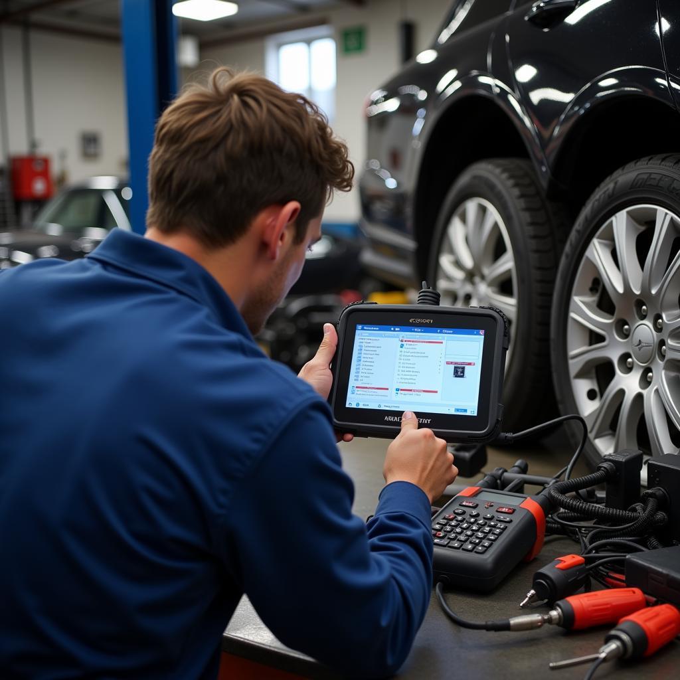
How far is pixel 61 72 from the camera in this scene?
46.1 feet

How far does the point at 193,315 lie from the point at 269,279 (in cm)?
19

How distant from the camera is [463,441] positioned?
144 cm

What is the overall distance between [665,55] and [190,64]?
42.4 feet

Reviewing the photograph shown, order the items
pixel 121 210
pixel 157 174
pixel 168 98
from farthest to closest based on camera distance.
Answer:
pixel 121 210 → pixel 168 98 → pixel 157 174

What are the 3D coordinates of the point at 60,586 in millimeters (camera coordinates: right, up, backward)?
(-297, -261, -857)

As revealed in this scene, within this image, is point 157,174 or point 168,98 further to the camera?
point 168,98

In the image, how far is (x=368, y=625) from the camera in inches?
36.6

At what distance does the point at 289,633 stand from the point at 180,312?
1.28 feet

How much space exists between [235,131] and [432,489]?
0.59 meters

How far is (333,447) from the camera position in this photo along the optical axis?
93 centimetres

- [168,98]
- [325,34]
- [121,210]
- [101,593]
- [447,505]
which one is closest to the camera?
[101,593]

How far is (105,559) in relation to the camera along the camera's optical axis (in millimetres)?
855

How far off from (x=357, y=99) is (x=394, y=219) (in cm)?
951

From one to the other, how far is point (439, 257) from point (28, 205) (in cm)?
1184

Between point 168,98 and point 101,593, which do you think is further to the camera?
point 168,98

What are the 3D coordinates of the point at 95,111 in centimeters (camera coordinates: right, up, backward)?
(-441, 412, -1456)

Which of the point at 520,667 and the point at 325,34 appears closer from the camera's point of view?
the point at 520,667

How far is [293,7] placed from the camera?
12500 millimetres

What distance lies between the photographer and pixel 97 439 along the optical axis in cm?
85

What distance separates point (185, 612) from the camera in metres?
0.91

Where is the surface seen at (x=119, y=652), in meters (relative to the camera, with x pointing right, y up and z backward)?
(-0.24, -0.34, -0.88)

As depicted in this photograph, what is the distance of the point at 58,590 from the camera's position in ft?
2.81
